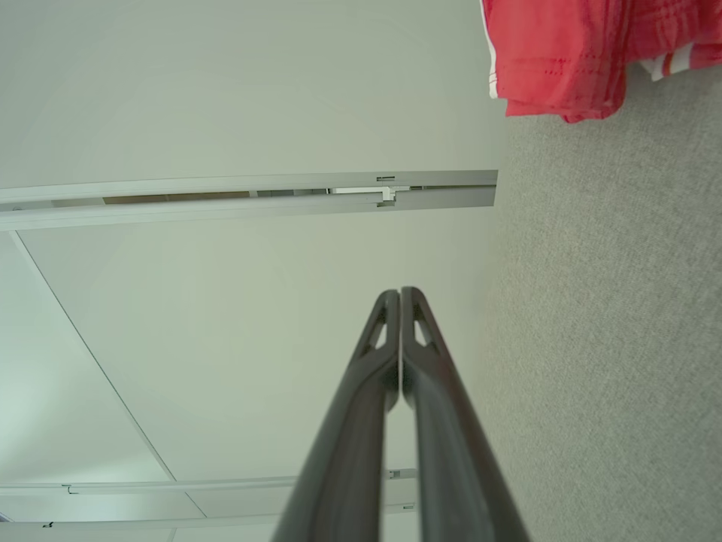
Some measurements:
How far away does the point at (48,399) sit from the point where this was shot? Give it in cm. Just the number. 108.8
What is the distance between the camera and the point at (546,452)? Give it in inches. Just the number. 11.2
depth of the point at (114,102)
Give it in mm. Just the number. 659
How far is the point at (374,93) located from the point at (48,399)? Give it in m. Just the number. 1.220
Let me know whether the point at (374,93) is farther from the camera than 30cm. Yes
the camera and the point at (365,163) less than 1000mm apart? Yes
